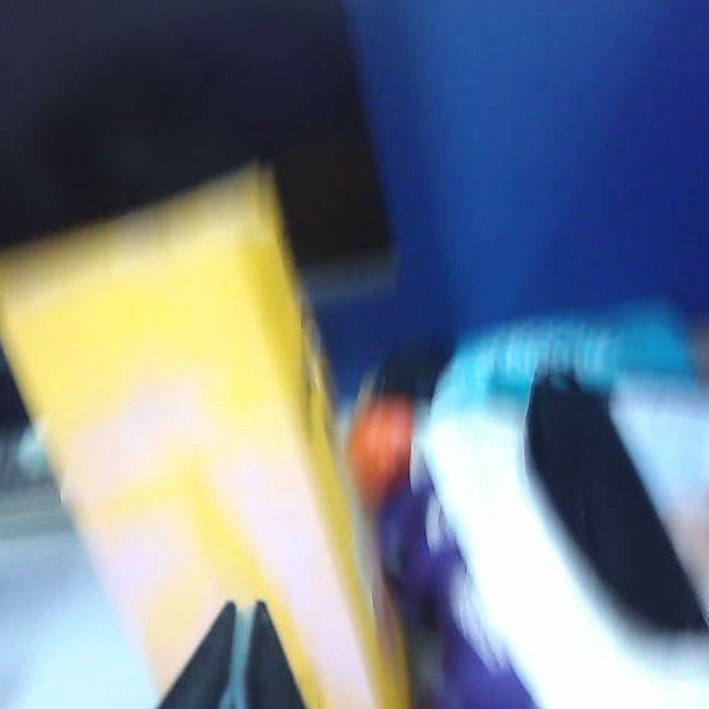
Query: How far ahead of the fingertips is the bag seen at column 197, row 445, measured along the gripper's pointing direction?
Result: 5 inches
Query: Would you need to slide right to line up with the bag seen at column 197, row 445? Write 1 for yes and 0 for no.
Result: 0
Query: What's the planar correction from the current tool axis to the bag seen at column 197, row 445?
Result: left by 1 inch; down by 3 inches
